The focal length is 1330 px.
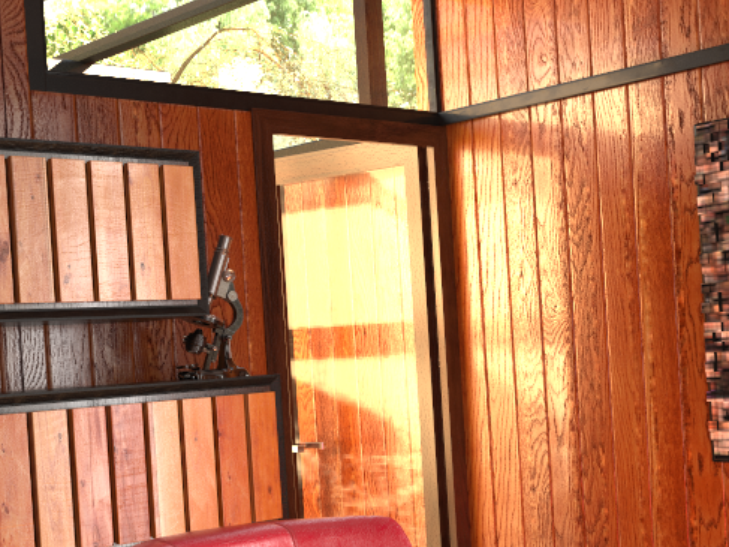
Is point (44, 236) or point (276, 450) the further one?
point (276, 450)

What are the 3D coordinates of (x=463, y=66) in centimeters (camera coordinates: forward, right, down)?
(411, 30, -63)

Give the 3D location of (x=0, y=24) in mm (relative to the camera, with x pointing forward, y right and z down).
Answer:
(3211, -854, -581)

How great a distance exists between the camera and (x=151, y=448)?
301cm

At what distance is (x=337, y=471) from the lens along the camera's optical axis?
14.4 ft

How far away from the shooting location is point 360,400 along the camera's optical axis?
4324mm

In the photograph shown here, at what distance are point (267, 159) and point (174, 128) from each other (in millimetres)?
299

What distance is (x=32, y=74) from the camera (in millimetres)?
3262

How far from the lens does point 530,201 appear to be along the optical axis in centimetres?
391

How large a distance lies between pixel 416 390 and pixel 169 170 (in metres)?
1.38

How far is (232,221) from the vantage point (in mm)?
3605

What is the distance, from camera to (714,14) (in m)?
3.44

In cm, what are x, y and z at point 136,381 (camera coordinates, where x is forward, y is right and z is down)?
(336, -57, 27)

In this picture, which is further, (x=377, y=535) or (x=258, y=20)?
(x=258, y=20)

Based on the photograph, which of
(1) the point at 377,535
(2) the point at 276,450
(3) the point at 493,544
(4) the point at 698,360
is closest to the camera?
(1) the point at 377,535

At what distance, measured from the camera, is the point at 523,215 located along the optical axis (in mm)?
3929

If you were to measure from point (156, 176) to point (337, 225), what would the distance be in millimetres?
1364

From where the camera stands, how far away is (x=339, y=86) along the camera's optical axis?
3.93m

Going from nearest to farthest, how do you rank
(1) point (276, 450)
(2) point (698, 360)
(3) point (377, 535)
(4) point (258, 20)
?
(3) point (377, 535) → (1) point (276, 450) → (2) point (698, 360) → (4) point (258, 20)

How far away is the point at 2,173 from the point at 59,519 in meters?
0.74

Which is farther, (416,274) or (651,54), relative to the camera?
(416,274)

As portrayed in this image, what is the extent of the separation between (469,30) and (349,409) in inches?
49.8

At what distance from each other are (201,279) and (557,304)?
116cm
